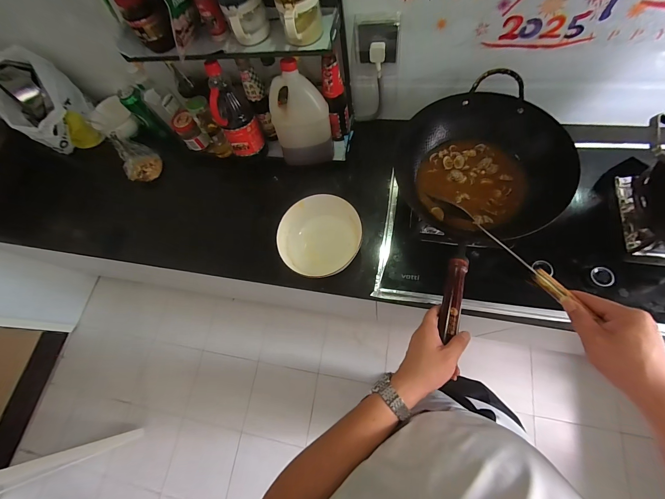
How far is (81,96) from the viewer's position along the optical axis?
912 mm

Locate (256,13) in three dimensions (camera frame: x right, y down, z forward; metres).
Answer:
(-0.151, -0.467, 0.576)

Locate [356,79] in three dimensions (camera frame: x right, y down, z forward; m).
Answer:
(0.064, -0.444, 0.760)

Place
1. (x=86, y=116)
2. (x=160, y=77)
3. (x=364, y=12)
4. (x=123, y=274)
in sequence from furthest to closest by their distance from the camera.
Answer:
1. (x=123, y=274)
2. (x=86, y=116)
3. (x=160, y=77)
4. (x=364, y=12)

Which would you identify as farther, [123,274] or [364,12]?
[123,274]

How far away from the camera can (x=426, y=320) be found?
44.9 cm

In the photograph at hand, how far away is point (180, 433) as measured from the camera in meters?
1.36

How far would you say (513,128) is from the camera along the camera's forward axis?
0.63m

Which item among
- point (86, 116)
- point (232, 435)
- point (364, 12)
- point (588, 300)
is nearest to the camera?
point (588, 300)

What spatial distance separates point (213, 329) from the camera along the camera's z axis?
150.6 centimetres

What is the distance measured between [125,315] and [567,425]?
227.5cm

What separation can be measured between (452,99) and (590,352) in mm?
548

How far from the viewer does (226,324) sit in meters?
1.51

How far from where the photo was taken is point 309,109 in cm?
68.5

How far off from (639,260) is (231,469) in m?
1.59

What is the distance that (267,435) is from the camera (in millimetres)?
1305

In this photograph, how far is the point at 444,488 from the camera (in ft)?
0.88

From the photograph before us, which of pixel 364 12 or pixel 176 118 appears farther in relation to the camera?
pixel 176 118

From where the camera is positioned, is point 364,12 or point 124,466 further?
point 124,466

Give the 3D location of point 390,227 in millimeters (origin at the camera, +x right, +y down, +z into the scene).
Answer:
(147, -54, 732)

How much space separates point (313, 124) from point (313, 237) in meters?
0.28

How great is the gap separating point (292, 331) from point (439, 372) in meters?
1.16

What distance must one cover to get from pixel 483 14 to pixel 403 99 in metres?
0.24
